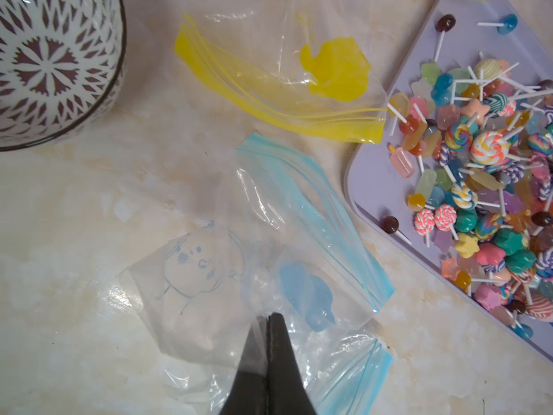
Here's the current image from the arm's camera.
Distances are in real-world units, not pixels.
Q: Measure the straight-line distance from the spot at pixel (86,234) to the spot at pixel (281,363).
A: 156 mm
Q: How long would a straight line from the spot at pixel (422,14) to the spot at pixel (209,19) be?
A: 198 mm
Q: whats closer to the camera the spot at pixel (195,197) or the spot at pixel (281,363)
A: the spot at pixel (281,363)
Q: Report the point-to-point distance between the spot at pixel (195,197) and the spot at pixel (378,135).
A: 149 mm
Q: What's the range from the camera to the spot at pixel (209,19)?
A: 168 mm
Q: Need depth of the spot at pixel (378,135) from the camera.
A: 185 mm
